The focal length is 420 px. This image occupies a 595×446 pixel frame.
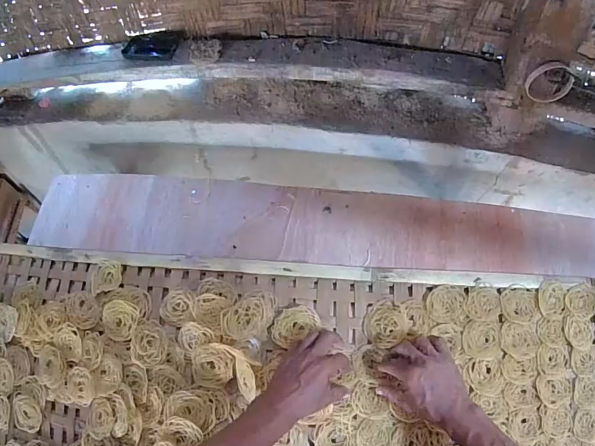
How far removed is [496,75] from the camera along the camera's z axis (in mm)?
638

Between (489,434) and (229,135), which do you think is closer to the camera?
(489,434)

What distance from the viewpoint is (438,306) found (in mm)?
603

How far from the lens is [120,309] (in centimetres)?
61.0

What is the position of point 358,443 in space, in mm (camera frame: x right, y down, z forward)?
(82, 306, 515)

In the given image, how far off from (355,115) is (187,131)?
314mm

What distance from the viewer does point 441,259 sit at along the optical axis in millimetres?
649

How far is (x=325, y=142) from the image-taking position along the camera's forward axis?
2.462ft

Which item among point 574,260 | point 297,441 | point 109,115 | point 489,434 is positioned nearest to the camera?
point 489,434

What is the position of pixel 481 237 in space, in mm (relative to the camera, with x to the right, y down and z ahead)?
(314, 21, 663)

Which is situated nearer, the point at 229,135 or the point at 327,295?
the point at 327,295

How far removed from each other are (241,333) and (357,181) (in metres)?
0.42

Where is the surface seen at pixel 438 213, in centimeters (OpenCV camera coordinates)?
(24.2, -1.8, 68.8)

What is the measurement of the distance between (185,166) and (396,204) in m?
0.46

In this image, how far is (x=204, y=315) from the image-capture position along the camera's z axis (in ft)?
1.98

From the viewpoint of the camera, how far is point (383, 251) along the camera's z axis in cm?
66.1

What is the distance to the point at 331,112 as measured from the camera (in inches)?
28.90

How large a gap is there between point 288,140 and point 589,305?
0.62 metres

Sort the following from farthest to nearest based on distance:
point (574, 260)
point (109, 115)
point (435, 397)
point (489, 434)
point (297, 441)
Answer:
point (109, 115) > point (574, 260) > point (297, 441) > point (435, 397) > point (489, 434)

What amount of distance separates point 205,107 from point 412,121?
381 mm

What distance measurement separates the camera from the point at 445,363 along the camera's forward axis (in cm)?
49.3

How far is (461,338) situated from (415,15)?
53.0 cm

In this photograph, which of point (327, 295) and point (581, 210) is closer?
point (327, 295)
